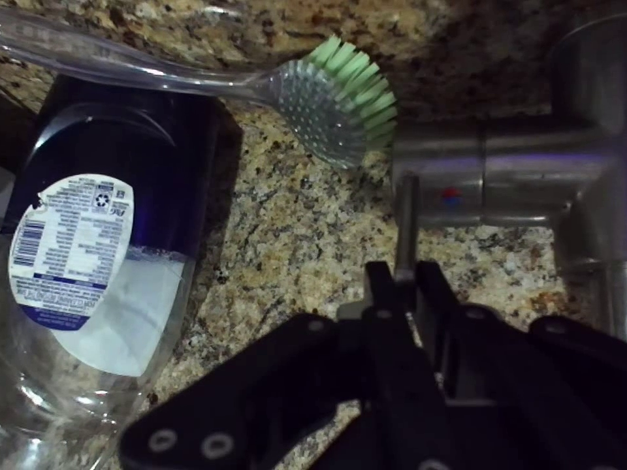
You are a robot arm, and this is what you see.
Let me know the depth of the spot at pixel (63, 112). Report lengths in cm.
Answer: Approximately 26.8 cm
Check whether the spot at pixel (308, 444) lies at a greater depth than the spot at pixel (4, 226).
Answer: No
Give me the range from the camera to the spot at pixel (548, 256). Report lengths in cm.
Answer: Approximately 25.0 cm
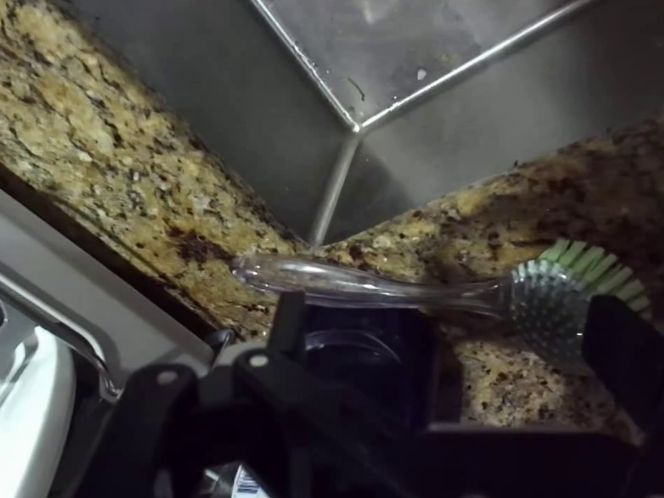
Let me know the depth of the spot at pixel (484, 294). Report lengths in cm.
Answer: Approximately 26.3 cm
Give me the range from the camera to the brush seen at (410, 292). Report lengths in cm.
Answer: Approximately 26.9 cm
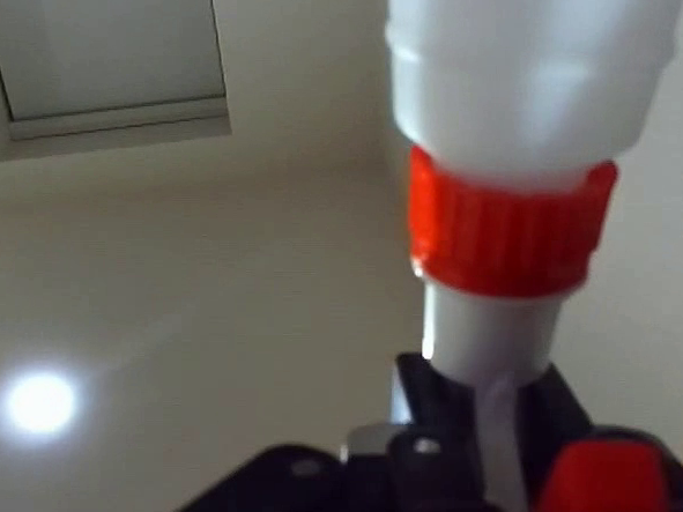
Let me know the depth of the spot at pixel (652, 351). Report lengths in cm.
Answer: Approximately 162.9 cm
Give me the range from the camera to the spot at pixel (529, 281). Report lengths in cm.
Answer: Approximately 13.9 cm
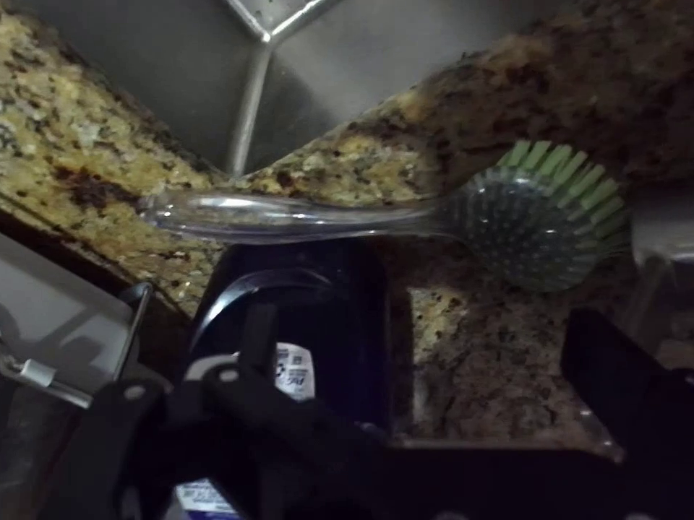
Let me know the depth of the spot at pixel (105, 148). Report lengths in cm.
Answer: Approximately 24.4 cm
Give me the range from the camera to the brush seen at (382, 219). Report lengths in cm.
Answer: Approximately 23.8 cm
